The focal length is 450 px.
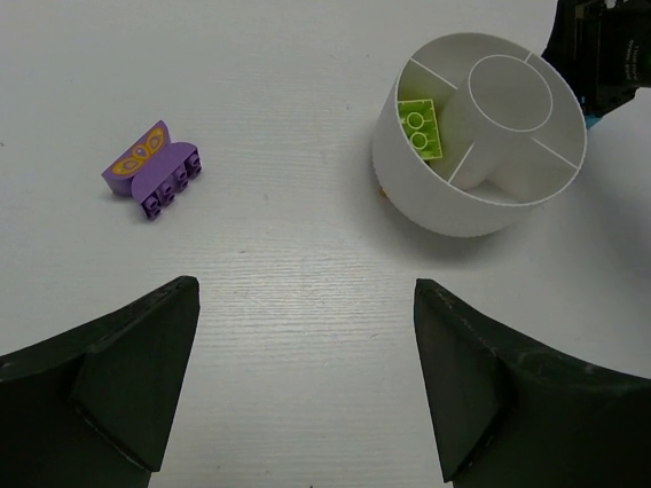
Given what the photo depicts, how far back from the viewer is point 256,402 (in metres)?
0.328

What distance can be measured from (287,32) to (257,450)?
1.230 ft

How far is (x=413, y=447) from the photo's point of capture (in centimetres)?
33.6

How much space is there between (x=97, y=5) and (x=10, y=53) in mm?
90

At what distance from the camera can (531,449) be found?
0.066 meters

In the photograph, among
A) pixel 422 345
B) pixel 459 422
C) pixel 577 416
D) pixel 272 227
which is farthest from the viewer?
pixel 272 227

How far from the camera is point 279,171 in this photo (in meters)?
0.390

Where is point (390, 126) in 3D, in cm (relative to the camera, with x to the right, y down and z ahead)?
(4.7, -8.6, 32.8)

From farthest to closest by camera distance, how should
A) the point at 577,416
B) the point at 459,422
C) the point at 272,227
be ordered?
1. the point at 272,227
2. the point at 459,422
3. the point at 577,416

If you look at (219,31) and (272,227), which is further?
(219,31)

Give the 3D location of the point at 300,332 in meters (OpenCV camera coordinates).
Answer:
(-0.019, 0.068, 0.349)

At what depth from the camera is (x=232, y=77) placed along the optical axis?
412 mm

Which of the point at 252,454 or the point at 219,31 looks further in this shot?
the point at 219,31

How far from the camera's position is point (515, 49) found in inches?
13.83

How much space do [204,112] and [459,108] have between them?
0.218 meters

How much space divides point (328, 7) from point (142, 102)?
0.214 meters

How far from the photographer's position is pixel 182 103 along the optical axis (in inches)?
15.57

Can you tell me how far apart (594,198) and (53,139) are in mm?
493

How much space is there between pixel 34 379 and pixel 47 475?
0.058 feet

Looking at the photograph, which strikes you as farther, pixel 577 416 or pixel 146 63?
pixel 146 63

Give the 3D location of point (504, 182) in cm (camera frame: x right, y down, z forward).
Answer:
(14.7, -5.0, 36.9)

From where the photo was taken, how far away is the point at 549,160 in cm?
33.3

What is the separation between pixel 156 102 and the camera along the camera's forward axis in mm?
392
